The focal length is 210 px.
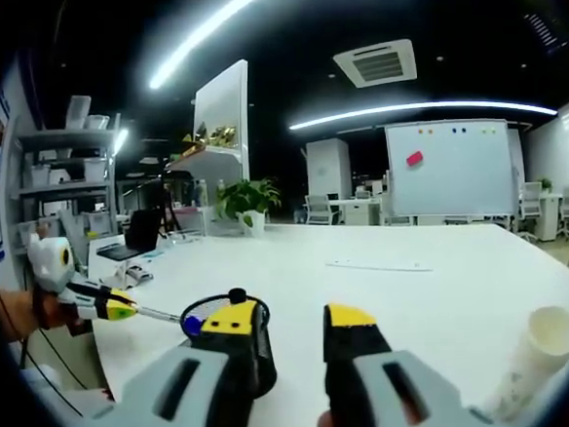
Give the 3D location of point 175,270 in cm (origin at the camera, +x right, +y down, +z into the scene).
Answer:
(-34.8, 18.4, 57.2)

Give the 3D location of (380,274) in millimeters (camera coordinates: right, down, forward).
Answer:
(233, 151, 448)

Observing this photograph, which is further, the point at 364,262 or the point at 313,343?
the point at 364,262

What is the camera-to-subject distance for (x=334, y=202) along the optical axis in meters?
3.667

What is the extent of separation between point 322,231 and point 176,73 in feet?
9.435

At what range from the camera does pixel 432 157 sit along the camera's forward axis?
3.204ft

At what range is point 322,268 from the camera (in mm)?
541

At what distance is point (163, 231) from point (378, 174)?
576.4cm

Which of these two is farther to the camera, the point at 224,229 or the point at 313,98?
the point at 313,98

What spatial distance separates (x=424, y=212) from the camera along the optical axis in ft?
3.460

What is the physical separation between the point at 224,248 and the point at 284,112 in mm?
3708

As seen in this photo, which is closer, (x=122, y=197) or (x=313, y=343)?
(x=313, y=343)

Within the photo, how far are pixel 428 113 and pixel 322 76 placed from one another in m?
2.975

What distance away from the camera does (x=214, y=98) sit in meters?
1.532

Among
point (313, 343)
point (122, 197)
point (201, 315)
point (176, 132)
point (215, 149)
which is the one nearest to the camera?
point (201, 315)

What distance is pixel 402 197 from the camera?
113.6 centimetres

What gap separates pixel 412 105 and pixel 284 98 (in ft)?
8.192

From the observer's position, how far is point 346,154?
591.3 cm

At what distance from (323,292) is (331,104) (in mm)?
3930

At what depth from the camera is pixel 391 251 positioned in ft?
1.979

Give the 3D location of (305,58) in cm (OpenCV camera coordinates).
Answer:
(25.2, -202.9, 212.9)

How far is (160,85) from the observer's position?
2032mm

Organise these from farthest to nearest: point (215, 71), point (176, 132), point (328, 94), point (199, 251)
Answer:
point (176, 132)
point (328, 94)
point (215, 71)
point (199, 251)
